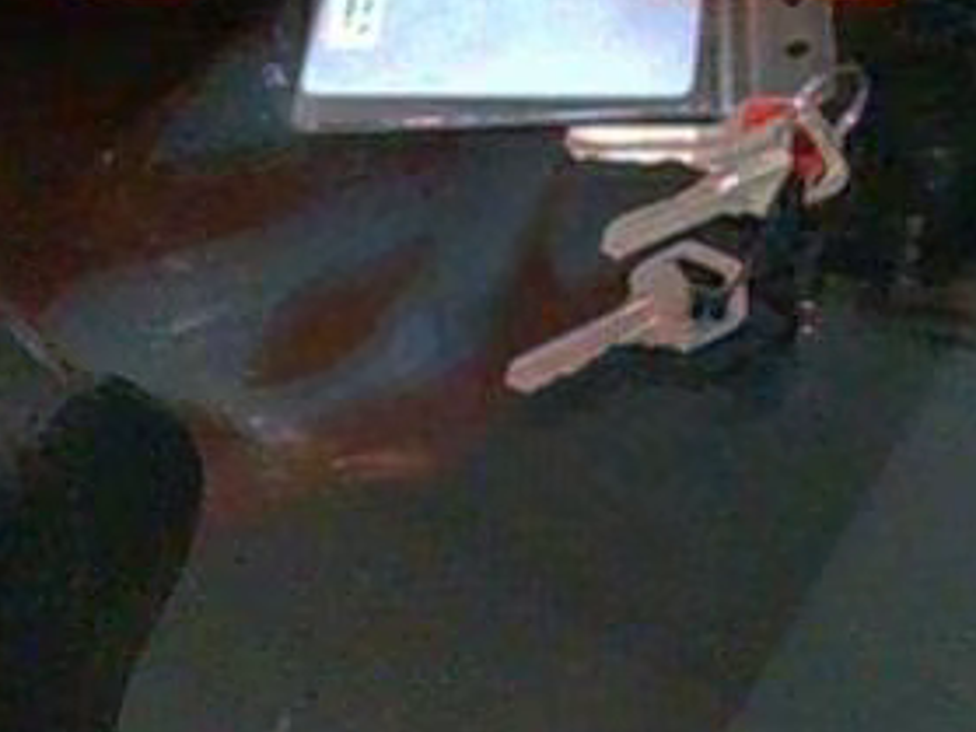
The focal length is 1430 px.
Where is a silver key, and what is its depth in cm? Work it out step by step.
Location: (683, 306)
Edge pixels: (508, 386), (743, 268)
Apparent size = sqrt((743 - 508)^2 + (386 - 268)^2) = 263 px
Real size ≈ 4.6 cm
Depth = focal length * real size / apparent size = 1430 * 4.6 / 263 = 25.0 cm
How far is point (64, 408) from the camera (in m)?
0.09
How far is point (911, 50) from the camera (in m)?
0.28
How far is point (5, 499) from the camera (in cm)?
7.6
